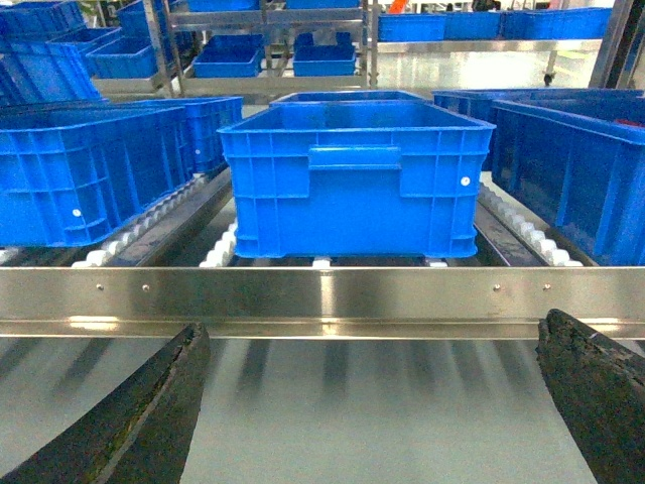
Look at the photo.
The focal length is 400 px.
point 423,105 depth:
802 mm
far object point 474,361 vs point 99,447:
Point 474,361
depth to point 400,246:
508 mm
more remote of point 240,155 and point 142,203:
Point 142,203
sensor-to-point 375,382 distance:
763 mm
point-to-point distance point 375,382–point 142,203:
539 mm
